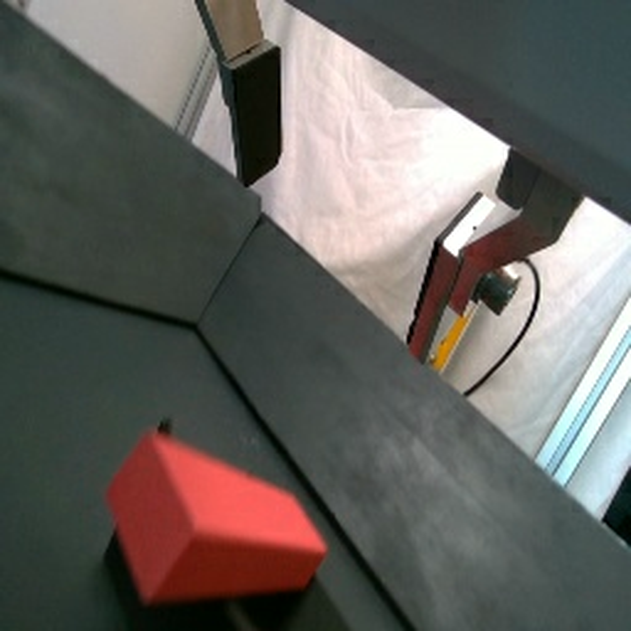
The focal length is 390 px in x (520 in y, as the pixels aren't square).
Could you estimate how far the surface at 163,410 is from the camera? In mm, please.
Answer:
about 365 mm
the depth at the surface at 220,570? In mm, please.
Answer:
about 158 mm
The surface at 486,560 and the surface at 400,442: which of them is farther from the lens?
Answer:
the surface at 400,442
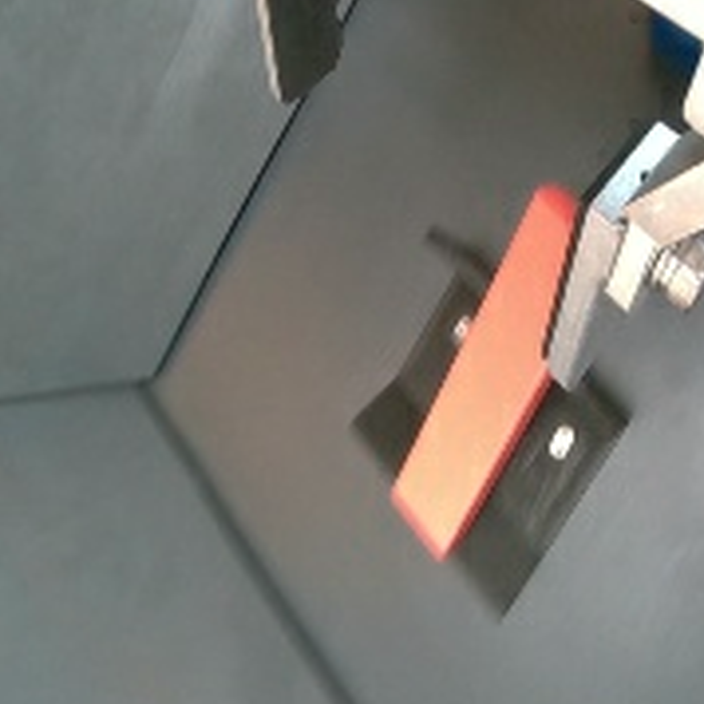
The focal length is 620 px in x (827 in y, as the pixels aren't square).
Could you estimate how far the surface at 468,144 is from the camera? In mm, please.
Answer:
about 383 mm
the depth at the surface at 508,61? In mm, please.
Answer:
about 371 mm
